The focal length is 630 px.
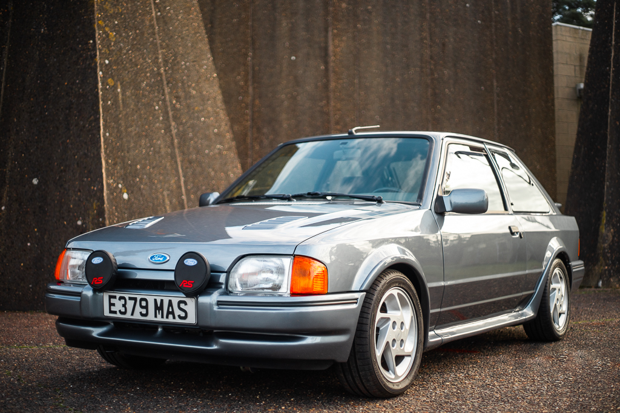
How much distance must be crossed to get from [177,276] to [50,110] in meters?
4.11

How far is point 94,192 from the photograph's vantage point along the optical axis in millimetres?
6125

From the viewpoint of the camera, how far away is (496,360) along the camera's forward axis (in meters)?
4.38

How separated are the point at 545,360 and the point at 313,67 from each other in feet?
21.7

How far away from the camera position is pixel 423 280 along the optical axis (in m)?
3.53

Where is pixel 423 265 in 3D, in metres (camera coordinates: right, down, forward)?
(0.64, 0.34, 3.56)

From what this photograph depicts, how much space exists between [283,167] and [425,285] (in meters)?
1.51

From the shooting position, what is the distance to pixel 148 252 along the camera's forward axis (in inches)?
124

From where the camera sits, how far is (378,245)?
3.25m

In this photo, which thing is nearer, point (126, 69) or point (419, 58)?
point (126, 69)

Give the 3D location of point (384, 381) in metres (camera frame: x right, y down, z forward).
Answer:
(0.38, 0.89, 3.18)

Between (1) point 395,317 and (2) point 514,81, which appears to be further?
(2) point 514,81

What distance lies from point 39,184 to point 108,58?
4.76 feet

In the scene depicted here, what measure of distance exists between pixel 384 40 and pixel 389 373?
8.01 meters

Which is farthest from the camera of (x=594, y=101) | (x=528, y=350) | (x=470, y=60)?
(x=470, y=60)

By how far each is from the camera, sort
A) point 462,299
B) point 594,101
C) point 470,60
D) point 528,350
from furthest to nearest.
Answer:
point 470,60
point 594,101
point 528,350
point 462,299

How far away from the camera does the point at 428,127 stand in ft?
35.3

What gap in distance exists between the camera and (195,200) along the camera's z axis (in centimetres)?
729

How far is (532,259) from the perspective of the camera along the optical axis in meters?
4.80

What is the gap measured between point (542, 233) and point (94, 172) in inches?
164

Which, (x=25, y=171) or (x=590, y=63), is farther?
(x=590, y=63)

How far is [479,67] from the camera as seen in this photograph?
11.2 metres

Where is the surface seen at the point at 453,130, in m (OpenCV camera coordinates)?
(2.51, -1.32, 10.97)
